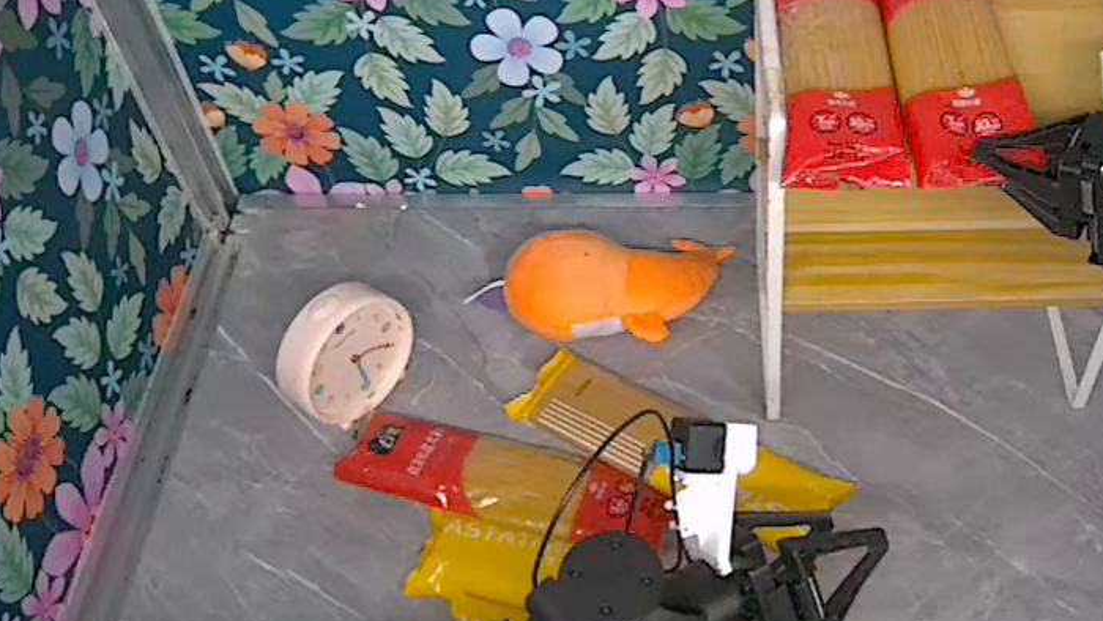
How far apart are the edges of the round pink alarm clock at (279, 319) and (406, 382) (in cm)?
13.9
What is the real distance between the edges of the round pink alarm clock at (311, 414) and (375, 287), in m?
0.125
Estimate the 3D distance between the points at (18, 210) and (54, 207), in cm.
4.9
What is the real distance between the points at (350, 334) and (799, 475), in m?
0.412
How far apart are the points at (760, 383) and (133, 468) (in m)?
0.598
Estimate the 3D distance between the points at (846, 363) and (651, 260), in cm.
21.1
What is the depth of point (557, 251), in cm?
108.4
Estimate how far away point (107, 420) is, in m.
1.081
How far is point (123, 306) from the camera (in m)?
1.116
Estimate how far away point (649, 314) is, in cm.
108.6
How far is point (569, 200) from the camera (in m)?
1.260
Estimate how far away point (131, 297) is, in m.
1.127
